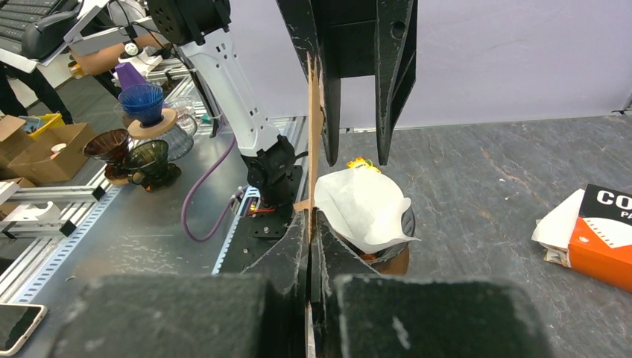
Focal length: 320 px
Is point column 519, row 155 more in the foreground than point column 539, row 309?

no

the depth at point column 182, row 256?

60.1 cm

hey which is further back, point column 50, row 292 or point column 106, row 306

point column 50, row 292

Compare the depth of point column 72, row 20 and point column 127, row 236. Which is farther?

point column 127, row 236

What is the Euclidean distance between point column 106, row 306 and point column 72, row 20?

68.8 cm

